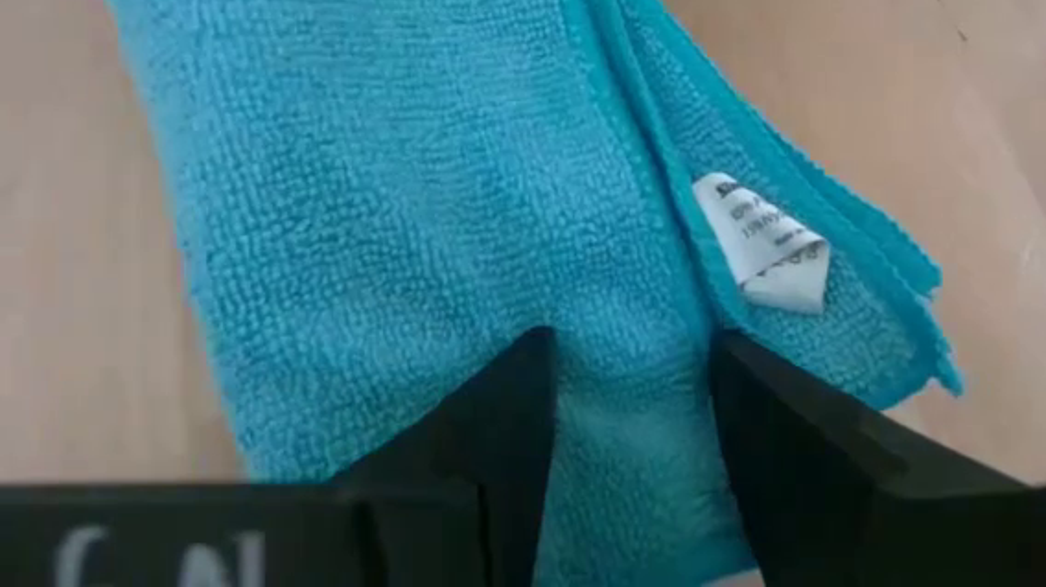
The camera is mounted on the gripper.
The true length of the white label, not its pixel size, is three centimetres.
The distance between the lens and the white label is eleven centimetres.
